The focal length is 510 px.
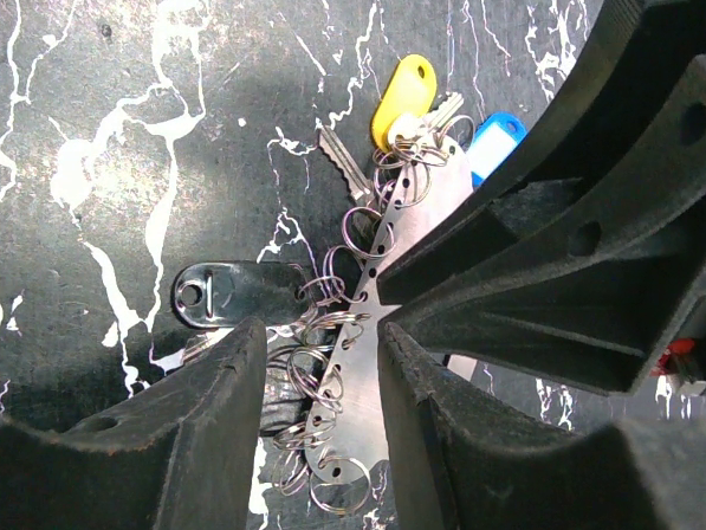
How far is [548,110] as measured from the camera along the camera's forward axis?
0.147 meters

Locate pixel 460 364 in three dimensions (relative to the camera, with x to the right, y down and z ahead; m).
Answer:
(0.050, 0.046, 0.239)

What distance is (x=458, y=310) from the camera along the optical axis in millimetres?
154

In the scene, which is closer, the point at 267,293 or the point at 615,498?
the point at 615,498

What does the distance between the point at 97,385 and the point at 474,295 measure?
114 mm

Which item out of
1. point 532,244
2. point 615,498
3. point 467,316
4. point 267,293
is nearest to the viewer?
point 615,498

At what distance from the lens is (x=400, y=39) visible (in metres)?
0.220

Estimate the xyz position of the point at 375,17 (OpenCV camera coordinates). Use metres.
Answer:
(0.009, -0.103, 0.213)

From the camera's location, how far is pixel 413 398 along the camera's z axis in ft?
0.288

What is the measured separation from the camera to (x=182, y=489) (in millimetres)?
62

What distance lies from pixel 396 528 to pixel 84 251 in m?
0.168

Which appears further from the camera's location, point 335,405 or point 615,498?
point 335,405

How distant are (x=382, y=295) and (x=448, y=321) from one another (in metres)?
0.038

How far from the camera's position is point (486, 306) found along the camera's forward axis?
0.153 m

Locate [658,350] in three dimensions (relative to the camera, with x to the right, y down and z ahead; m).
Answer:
(0.079, 0.022, 0.136)

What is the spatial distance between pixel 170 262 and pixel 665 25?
0.146 metres

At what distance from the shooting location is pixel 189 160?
166 millimetres

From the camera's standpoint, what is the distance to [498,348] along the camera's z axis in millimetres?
167

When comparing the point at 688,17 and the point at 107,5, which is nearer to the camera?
the point at 688,17

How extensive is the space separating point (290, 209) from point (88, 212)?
69 mm

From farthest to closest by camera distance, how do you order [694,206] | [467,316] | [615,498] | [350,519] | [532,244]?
[350,519], [467,316], [532,244], [694,206], [615,498]

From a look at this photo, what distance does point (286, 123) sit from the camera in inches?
7.38

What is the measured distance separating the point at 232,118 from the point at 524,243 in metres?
0.105
